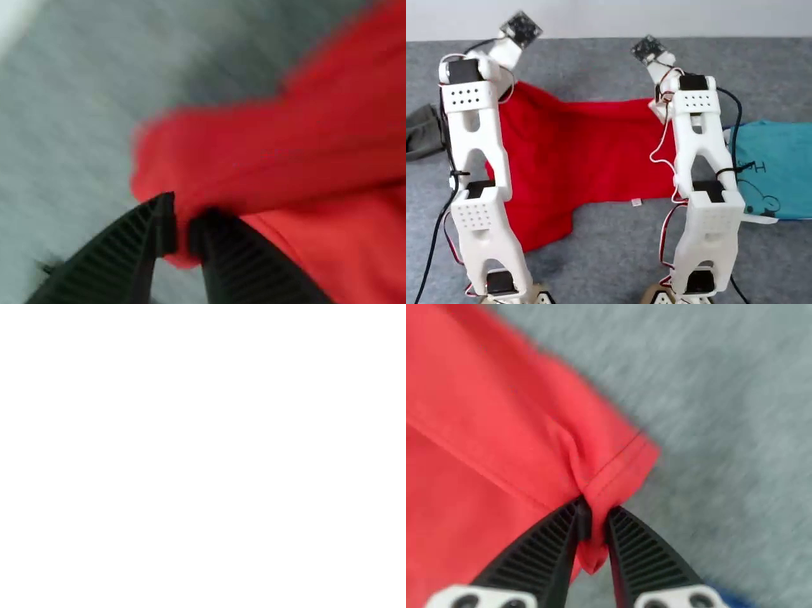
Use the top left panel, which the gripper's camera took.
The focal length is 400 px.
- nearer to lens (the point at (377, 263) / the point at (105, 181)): the point at (377, 263)
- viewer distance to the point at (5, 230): 0.322m
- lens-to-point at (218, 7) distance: 0.246m
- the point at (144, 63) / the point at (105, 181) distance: 0.087m
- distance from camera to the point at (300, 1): 0.226m
